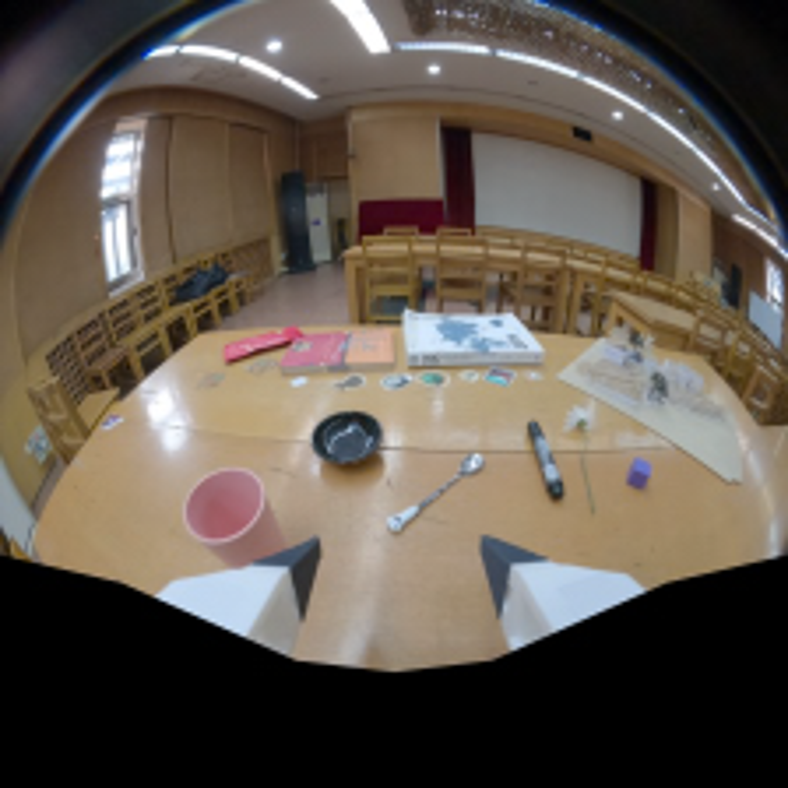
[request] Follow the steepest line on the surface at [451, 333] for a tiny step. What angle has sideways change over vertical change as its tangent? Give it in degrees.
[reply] 87°
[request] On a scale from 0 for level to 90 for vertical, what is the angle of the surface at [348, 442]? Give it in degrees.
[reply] 7°
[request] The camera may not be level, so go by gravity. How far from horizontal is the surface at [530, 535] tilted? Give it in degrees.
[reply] 0°
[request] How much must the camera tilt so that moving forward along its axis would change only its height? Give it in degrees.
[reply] 56°
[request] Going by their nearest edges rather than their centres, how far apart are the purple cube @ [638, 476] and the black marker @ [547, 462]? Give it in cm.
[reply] 11 centimetres
